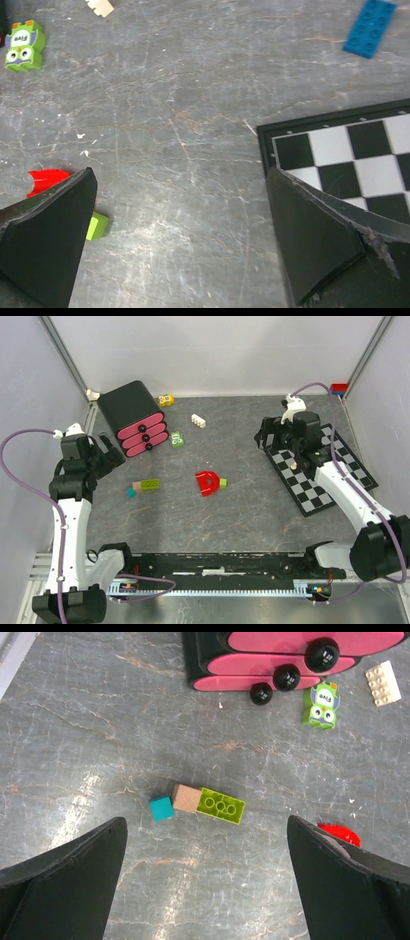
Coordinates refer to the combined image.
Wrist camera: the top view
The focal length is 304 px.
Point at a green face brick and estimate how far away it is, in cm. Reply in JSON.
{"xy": [23, 45], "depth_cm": 42.5}
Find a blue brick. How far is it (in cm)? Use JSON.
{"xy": [368, 17], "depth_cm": 32.5}
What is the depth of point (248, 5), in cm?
37.3
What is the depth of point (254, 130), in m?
0.341
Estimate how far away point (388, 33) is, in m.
0.326
